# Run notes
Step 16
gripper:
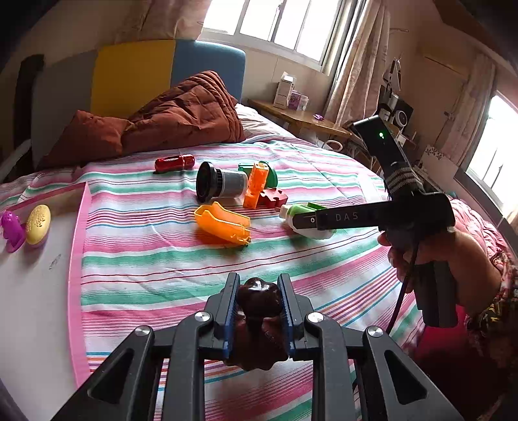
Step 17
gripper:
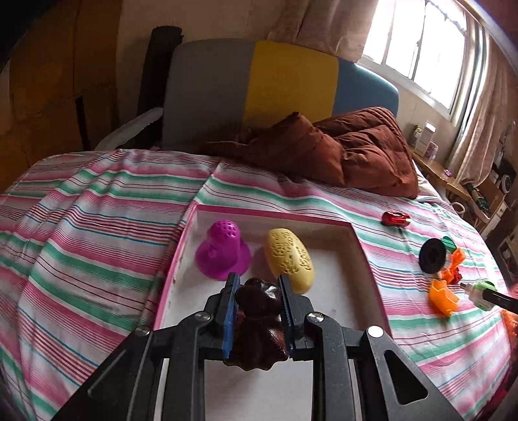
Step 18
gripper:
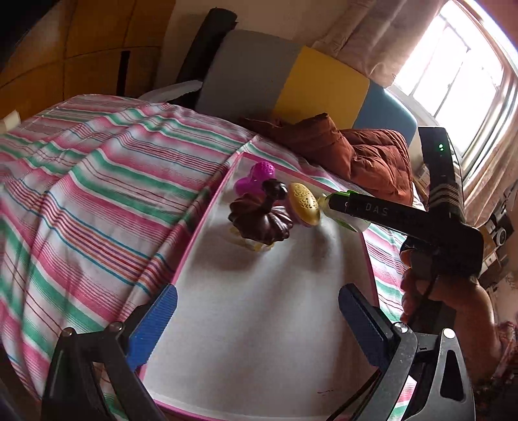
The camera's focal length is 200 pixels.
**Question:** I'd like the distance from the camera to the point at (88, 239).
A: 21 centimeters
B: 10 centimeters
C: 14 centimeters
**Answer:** C

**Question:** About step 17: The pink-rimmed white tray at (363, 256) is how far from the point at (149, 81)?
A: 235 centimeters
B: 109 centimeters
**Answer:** B

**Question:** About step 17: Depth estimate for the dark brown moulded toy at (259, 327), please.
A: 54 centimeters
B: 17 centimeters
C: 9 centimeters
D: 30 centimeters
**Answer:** C

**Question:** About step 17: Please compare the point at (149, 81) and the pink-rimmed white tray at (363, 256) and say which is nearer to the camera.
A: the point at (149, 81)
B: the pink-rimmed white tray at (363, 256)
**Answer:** B

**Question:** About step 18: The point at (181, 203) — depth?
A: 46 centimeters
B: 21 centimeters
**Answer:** B

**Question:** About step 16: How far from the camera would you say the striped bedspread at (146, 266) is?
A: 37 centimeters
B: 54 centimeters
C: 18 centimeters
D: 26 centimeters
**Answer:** C

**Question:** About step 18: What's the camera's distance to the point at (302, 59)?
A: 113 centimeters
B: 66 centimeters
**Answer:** B

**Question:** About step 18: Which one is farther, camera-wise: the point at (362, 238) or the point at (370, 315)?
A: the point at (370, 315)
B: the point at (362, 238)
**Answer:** B

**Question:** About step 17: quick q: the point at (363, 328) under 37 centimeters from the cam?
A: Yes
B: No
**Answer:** A

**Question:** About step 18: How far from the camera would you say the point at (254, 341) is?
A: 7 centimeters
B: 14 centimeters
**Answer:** B

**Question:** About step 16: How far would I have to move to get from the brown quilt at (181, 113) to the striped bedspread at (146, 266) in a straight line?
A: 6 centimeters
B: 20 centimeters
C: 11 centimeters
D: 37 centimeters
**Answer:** D

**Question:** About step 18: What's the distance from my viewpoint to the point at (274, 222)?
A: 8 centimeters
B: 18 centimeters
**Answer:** B

